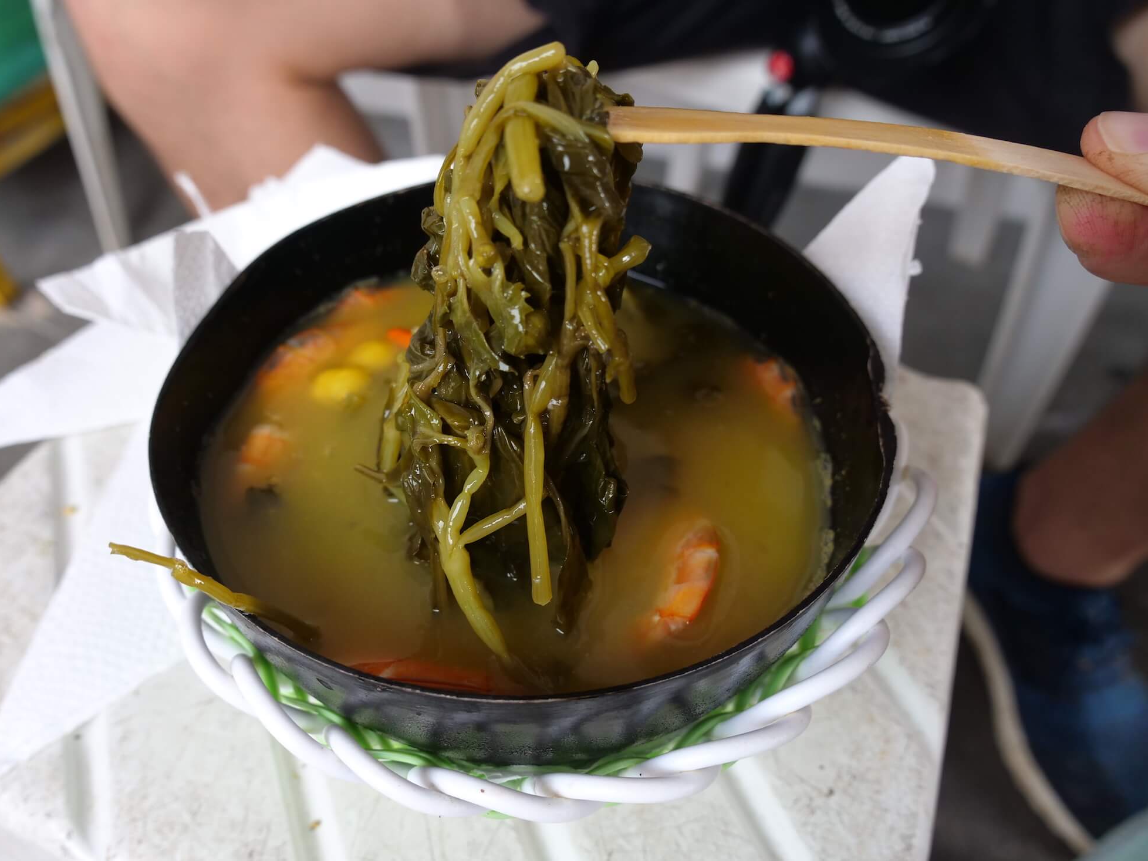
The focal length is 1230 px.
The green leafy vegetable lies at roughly 9in from the camera.
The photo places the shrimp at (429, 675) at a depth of 10in.
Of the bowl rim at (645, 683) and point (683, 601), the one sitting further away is point (683, 601).
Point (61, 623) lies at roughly 12in from the camera.
